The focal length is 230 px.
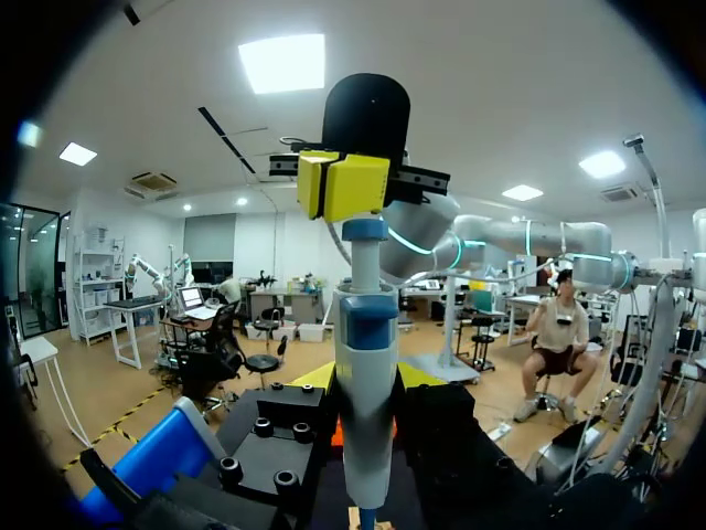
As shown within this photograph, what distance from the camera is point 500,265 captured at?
568.7 cm

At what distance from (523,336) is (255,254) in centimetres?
585.6

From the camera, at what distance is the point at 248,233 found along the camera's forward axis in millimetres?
4932

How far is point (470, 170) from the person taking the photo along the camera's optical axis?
2937 millimetres

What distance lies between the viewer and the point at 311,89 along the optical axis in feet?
4.71

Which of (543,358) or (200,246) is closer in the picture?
(543,358)

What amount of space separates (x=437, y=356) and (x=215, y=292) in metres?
4.46

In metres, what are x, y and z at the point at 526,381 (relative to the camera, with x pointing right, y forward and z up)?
(1.319, 1.419, -0.853)

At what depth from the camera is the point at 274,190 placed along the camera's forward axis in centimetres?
368.0

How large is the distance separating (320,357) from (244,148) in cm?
288.8

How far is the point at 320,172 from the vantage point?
80 mm

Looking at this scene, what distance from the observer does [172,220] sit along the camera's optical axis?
4.36 m

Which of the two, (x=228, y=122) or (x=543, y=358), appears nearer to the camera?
(x=543, y=358)

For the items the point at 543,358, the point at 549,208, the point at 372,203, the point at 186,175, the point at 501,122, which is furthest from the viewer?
the point at 549,208

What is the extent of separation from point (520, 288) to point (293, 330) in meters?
4.66

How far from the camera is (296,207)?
492.0cm

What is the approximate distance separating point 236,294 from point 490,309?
4.14 metres

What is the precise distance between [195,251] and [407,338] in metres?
5.33

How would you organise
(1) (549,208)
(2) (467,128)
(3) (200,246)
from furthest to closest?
(3) (200,246) → (1) (549,208) → (2) (467,128)

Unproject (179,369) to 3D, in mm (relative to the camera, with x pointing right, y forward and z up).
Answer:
(-1415, 1272, -714)

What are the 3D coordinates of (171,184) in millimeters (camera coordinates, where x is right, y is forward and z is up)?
(-3280, 2752, 1557)

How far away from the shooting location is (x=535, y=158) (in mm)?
2117

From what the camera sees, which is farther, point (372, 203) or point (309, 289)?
point (309, 289)
